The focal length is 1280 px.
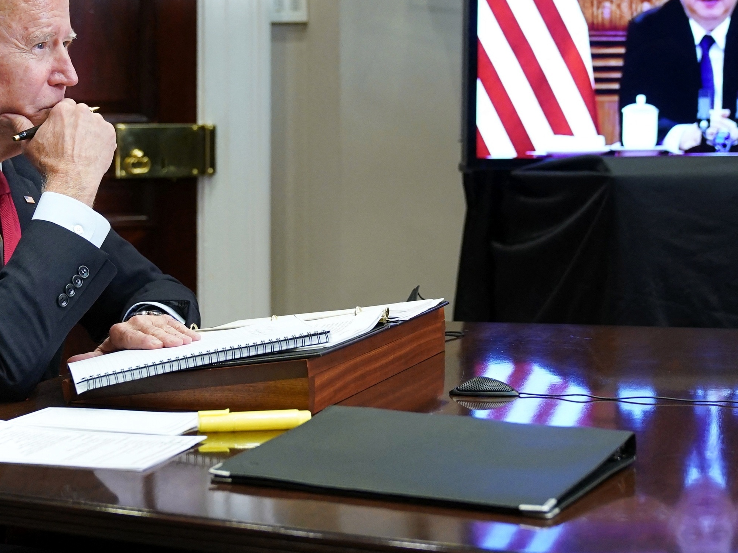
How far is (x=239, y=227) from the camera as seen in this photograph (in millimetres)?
3564

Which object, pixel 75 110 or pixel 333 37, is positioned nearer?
pixel 75 110

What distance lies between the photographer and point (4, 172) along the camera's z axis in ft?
5.67

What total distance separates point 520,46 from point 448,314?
80 cm

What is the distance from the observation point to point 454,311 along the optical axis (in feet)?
10.6

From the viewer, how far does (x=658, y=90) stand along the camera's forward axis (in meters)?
3.19

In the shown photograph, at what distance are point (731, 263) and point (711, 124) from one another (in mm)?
450

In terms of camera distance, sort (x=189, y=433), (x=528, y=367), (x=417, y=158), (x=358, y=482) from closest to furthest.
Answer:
(x=358, y=482) → (x=189, y=433) → (x=528, y=367) → (x=417, y=158)

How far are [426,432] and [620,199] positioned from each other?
188cm

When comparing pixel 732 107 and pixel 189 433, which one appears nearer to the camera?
pixel 189 433

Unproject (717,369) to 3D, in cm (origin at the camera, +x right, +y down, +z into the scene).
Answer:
(39, 10, 149)

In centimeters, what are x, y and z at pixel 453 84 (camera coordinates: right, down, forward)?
(24, -54, 362)

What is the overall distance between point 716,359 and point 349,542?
833 mm

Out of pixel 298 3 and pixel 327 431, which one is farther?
pixel 298 3

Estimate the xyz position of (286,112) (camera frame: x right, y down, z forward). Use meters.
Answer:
(-0.24, -0.47, 3.65)

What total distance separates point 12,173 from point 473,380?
0.77 meters

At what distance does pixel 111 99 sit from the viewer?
3.42 meters

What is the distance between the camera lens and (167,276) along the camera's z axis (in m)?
1.75

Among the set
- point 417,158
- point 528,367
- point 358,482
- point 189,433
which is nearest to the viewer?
point 358,482

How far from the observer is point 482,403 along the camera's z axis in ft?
4.22

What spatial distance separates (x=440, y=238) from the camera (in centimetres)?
368

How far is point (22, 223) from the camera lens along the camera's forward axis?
1636 mm

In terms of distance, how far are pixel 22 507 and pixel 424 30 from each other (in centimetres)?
281
